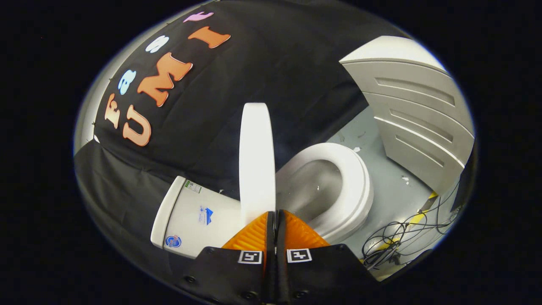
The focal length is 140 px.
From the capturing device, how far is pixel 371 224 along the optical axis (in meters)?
0.417

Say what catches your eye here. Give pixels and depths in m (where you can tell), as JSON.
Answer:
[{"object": "open seat", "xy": [355, 186], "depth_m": 0.266}, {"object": "floor", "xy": [394, 199]}, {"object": "tank", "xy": [192, 218], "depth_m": 0.352}, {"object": "grey ribbed panel", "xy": [419, 123]}, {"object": "toilet lid", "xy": [257, 163], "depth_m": 0.144}]

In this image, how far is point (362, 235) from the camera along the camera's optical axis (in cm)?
41.3

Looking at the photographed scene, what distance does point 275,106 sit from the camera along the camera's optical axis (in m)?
0.821

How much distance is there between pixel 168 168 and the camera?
37.55 inches

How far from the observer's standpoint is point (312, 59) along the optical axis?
2.113 ft

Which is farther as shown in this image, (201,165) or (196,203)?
(201,165)

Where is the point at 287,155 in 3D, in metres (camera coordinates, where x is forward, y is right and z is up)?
(1.058, 0.096, 0.022)

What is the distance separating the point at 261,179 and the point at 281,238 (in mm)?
71

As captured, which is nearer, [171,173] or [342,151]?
[342,151]

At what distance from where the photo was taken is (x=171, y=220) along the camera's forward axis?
0.290 meters

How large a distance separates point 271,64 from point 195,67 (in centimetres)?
47.4

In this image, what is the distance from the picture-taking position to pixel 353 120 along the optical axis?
88.6 centimetres

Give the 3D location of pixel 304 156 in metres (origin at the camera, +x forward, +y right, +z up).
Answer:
(0.457, 0.097, 0.008)

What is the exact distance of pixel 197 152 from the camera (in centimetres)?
90.7

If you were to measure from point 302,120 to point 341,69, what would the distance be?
1.768ft

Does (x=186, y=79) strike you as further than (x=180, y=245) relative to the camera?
Yes

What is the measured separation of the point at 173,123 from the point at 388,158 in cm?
132.5
